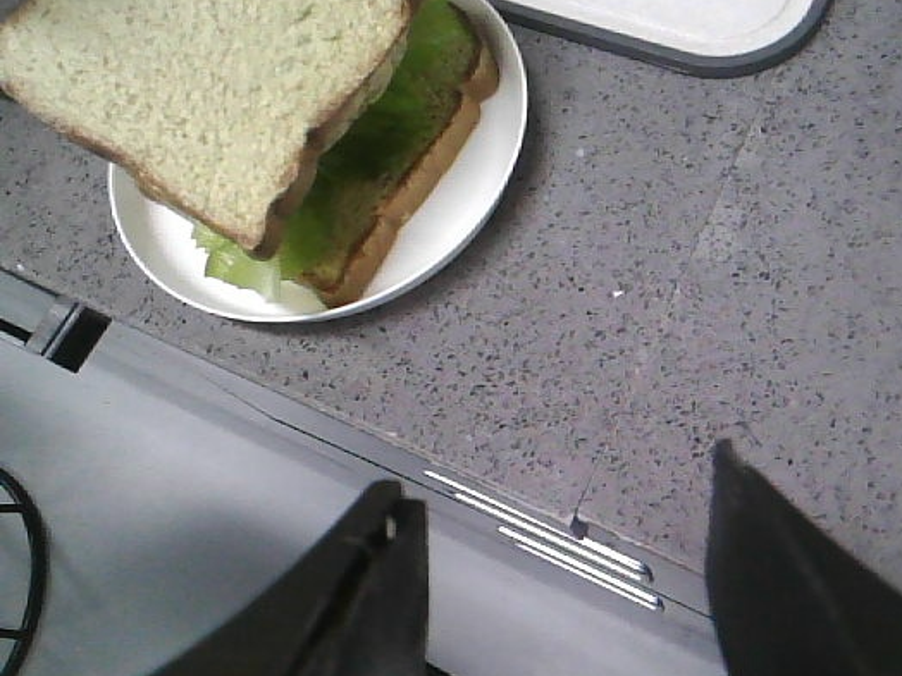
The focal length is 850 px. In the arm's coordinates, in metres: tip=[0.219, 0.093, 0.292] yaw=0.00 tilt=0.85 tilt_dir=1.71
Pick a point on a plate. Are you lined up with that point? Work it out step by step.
Plate: at (457, 208)
Going straight down, the gripper lands at: (652, 658)
Gap right in the image ~ -0.068 m
Gap up in the image ~ 0.172 m
Image right, in the arm's axes = (cos(yaw), sin(yaw)) = (cos(0.00), sin(0.00)) = (1.000, 0.000)
Image up, in the arm's axes = (-sin(yaw), cos(yaw)) = (0.000, 1.000)
Move = gap right * image right + gap up * image up = -0.068 * (1.000, 0.000) + 0.172 * (0.000, 1.000) = (-0.068, 0.172) m
Goal = tip + move = (0.219, 0.093) + (-0.068, 0.172) = (0.151, 0.265) m
Distance to move = sqrt((-0.068)**2 + 0.172**2) = 0.185 m
Lined up (within 0.02 m)? 0.185 >= 0.02, so no
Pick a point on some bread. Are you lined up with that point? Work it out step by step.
Bread: at (212, 66)
Going straight down, the gripper lands at: (652, 658)
Gap right in the image ~ -0.130 m
Gap up in the image ~ 0.180 m
Image right, in the arm's axes = (cos(yaw), sin(yaw)) = (cos(0.00), sin(0.00)) = (1.000, 0.000)
Image up, in the arm's axes = (-sin(yaw), cos(yaw)) = (0.000, 1.000)
Move = gap right * image right + gap up * image up = -0.130 * (1.000, 0.000) + 0.180 * (0.000, 1.000) = (-0.130, 0.180) m
Goal = tip + move = (0.219, 0.093) + (-0.130, 0.180) = (0.089, 0.273) m
Distance to move = sqrt((-0.130)**2 + 0.180**2) = 0.222 m
Lined up (within 0.02 m)? 0.222 >= 0.02, so no
